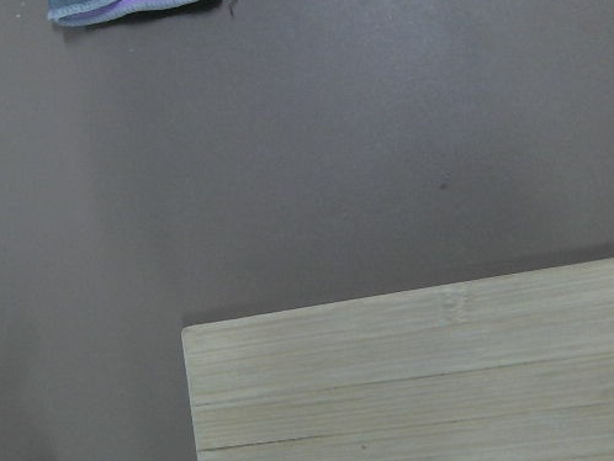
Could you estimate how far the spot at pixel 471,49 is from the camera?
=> about 31.3 centimetres
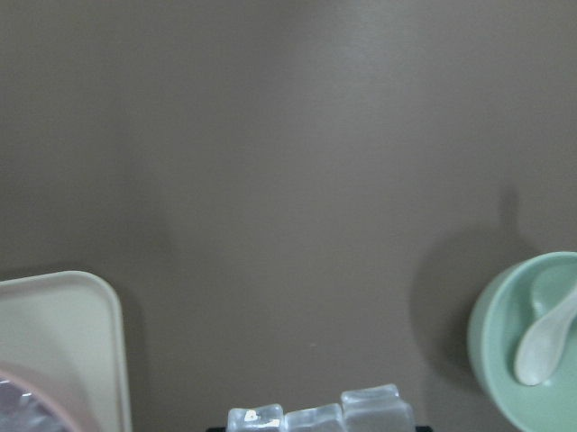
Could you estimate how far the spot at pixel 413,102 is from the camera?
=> about 36.2 centimetres
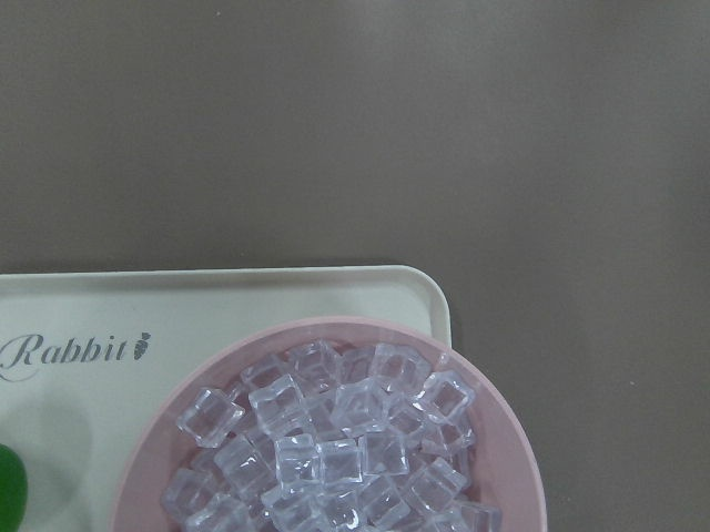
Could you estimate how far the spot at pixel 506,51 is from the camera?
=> about 38.4 centimetres
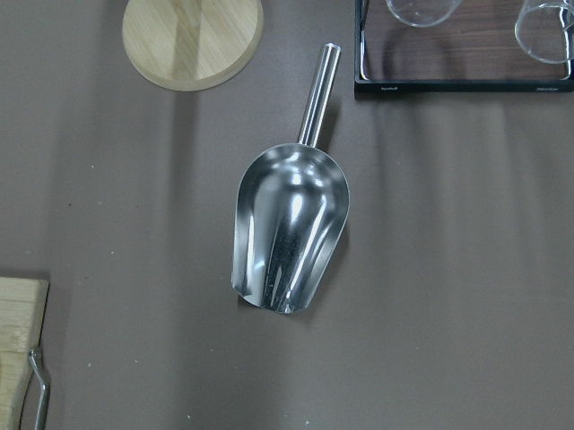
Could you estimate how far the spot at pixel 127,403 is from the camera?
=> about 36.7 centimetres
